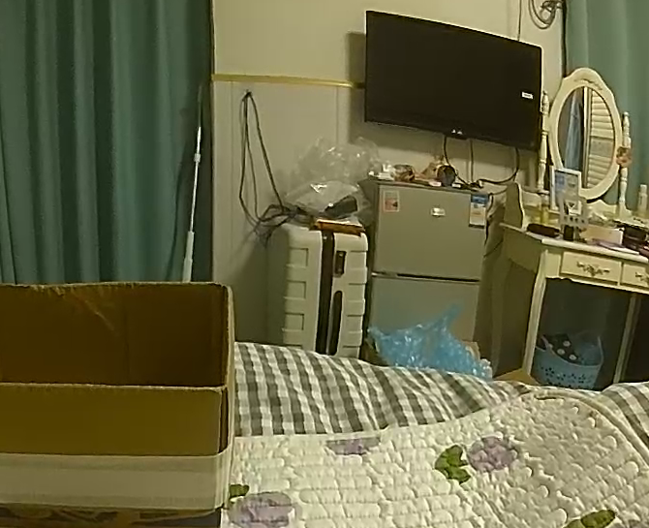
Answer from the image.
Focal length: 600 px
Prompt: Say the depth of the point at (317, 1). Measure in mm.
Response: 2150

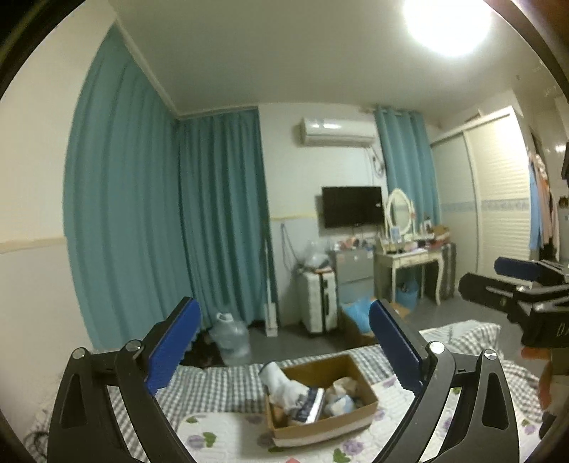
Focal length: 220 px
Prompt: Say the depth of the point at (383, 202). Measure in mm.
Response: 2314

